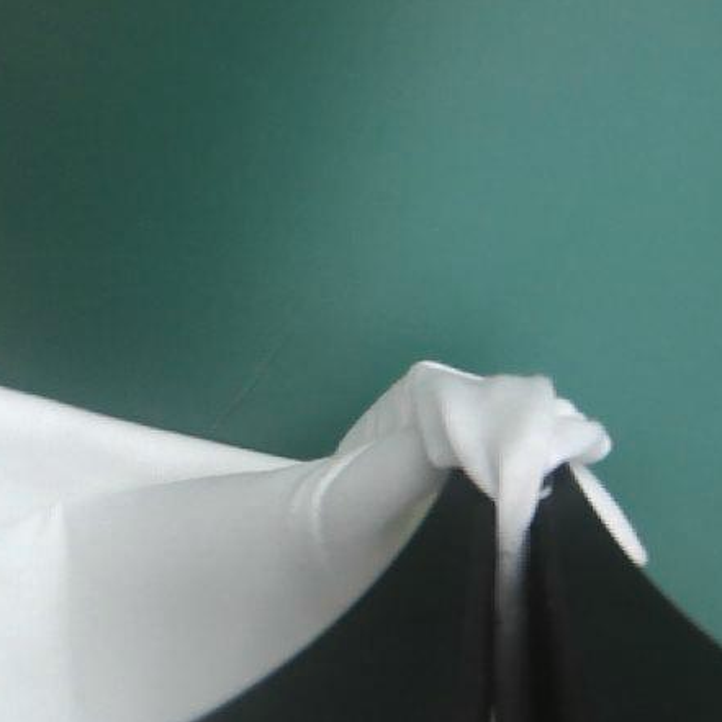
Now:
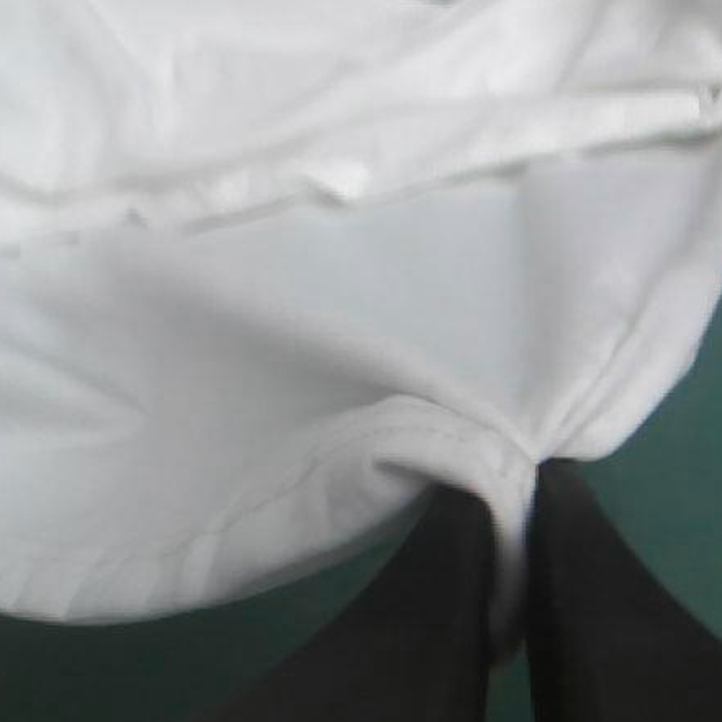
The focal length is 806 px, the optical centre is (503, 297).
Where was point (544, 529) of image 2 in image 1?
on the gripper
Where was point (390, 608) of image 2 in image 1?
on the gripper
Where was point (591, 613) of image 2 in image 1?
on the gripper
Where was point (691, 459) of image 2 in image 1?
out of view
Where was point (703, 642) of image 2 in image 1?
on the gripper
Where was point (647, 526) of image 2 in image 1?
out of view
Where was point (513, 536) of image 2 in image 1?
moved
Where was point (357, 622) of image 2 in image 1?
on the gripper
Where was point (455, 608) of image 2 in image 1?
on the gripper
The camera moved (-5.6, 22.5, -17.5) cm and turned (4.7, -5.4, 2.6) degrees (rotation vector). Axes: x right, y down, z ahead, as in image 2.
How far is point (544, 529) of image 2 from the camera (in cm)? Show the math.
In image 1: it moves with the camera, so can't triangulate
Depth by eye ~ 9.5 cm
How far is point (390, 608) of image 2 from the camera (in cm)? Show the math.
In image 1: it moves with the camera, so can't triangulate
Depth by eye ~ 7.8 cm
